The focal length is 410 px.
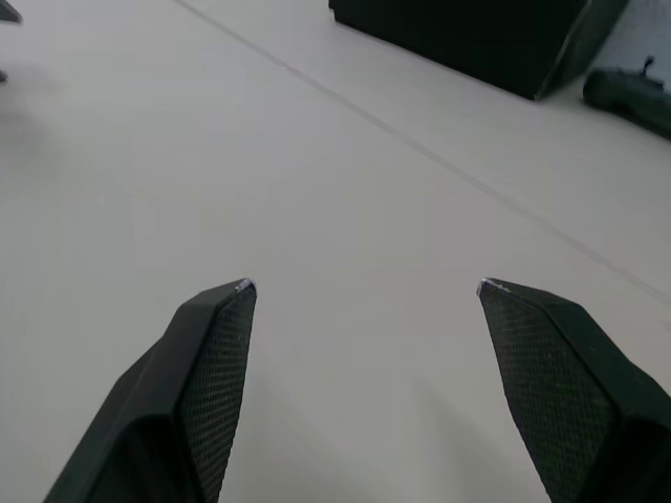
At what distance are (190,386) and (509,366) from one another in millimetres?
65

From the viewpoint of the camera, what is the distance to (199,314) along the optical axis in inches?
2.87

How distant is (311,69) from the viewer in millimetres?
383

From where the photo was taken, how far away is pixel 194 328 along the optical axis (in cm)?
7.0

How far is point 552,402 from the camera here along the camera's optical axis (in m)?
0.070

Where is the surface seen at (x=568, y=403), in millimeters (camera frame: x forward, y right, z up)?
(65, 38, -25)

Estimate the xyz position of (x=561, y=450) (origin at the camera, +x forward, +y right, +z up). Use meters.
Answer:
(0.069, 0.039, -0.034)

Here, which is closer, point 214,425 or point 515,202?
point 214,425

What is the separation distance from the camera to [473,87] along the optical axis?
425mm

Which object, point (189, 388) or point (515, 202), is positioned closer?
point (189, 388)

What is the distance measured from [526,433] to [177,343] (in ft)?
0.223

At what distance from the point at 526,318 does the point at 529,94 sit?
428 millimetres

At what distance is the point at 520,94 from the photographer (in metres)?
0.437

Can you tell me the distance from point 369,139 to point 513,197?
0.108m

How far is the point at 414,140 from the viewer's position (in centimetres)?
31.3

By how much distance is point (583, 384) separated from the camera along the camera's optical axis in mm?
62

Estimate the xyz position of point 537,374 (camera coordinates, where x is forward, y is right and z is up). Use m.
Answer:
(0.074, 0.037, -0.023)

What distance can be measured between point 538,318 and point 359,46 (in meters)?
0.453

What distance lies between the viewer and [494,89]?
0.431m

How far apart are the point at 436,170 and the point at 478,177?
0.101ft
